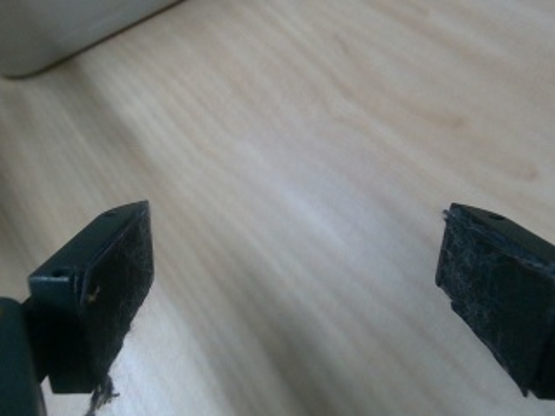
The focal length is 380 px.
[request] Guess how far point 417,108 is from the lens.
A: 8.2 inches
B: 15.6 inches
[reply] A
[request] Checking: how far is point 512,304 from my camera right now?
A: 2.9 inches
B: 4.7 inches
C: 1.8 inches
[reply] A
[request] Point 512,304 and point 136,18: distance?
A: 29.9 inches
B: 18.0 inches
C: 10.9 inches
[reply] C
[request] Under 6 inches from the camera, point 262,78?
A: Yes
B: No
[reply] B
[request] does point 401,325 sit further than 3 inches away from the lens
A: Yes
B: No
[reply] A
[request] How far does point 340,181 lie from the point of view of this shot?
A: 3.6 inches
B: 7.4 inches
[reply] B
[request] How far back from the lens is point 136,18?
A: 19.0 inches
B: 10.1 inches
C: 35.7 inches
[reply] B
